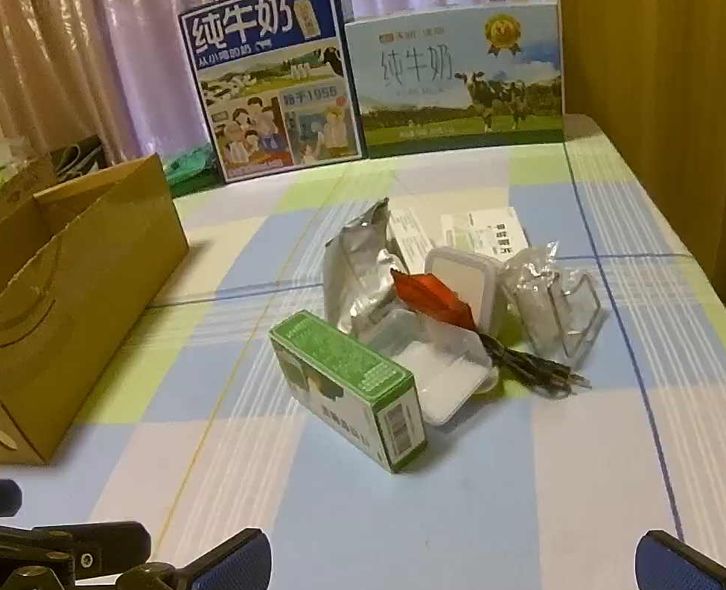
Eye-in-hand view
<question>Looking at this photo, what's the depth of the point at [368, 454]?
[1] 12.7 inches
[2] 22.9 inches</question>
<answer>[1] 12.7 inches</answer>
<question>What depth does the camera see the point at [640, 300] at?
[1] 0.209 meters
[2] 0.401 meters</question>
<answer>[2] 0.401 meters</answer>
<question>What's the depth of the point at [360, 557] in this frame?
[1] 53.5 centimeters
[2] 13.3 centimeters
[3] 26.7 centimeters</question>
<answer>[3] 26.7 centimeters</answer>
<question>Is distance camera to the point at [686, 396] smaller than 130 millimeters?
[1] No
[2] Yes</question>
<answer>[1] No</answer>
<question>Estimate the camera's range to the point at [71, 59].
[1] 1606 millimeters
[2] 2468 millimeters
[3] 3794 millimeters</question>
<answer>[1] 1606 millimeters</answer>
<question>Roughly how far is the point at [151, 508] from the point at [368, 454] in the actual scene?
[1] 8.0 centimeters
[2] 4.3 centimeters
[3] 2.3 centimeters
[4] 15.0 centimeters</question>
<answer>[4] 15.0 centimeters</answer>
